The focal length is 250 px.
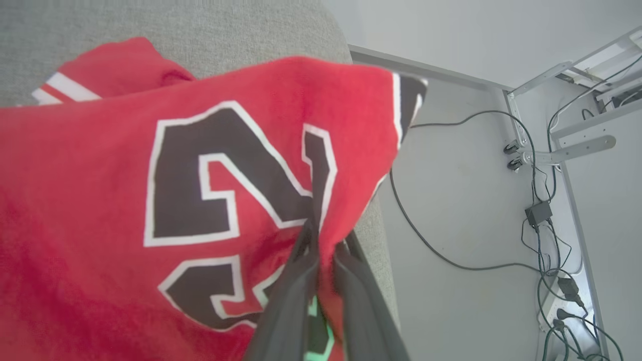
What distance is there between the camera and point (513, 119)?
2.755 feet

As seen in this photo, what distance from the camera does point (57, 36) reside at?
0.527ft

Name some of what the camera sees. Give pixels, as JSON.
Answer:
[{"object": "garment", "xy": [100, 150]}]

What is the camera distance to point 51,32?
162 millimetres
